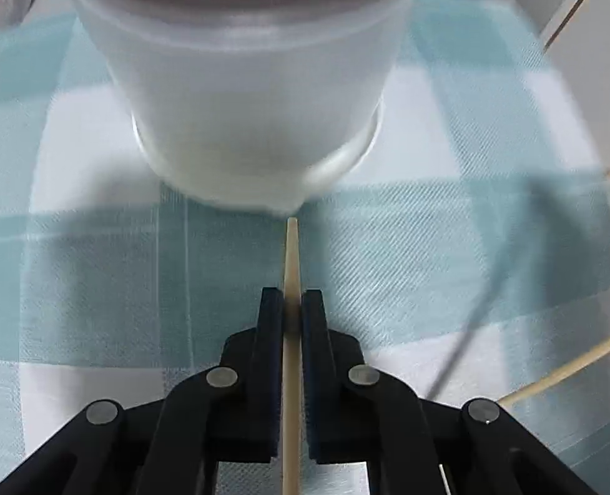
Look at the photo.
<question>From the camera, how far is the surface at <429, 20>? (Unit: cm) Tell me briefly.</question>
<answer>Maybe 21.5 cm.</answer>
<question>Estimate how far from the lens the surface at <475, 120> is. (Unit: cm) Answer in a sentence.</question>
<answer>The depth is 19.3 cm.</answer>
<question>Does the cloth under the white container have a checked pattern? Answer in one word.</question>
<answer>Yes</answer>
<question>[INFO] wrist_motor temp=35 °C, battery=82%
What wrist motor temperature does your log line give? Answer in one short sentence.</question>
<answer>The wrist motor temperature is 35 °C.</answer>
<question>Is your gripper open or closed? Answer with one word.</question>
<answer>Closed</answer>
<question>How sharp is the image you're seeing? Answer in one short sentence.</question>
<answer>The image is somewhat soft and blurry.</answer>
